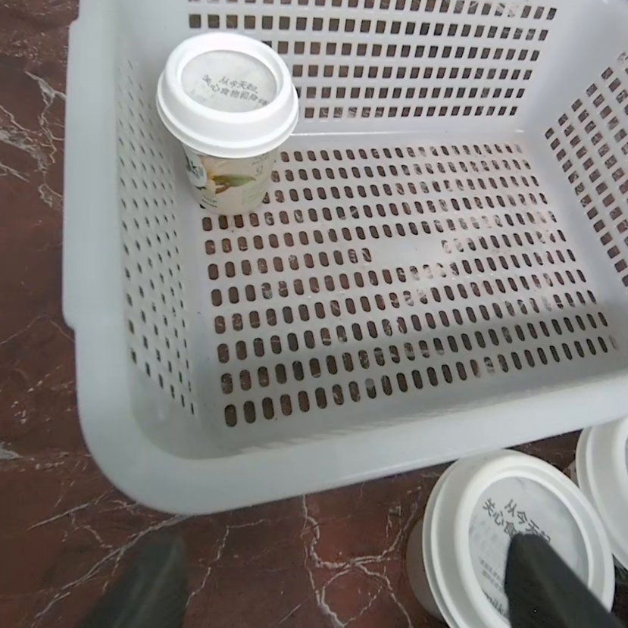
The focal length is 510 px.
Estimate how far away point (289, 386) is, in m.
0.272
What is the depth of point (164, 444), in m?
0.167
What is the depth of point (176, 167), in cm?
30.7
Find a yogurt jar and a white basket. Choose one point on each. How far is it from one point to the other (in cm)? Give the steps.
Yogurt jar: at (226, 91), depth ≈ 26.8 cm
White basket: at (520, 258), depth ≈ 35.1 cm
Difference across the image ≈ 20.0 cm
Depth difference = 35.1 − 26.8 = 8.3 cm
Distance = √(difference across the image² + depth difference²) = √(20.0² + 8.3²) = 21.7 cm
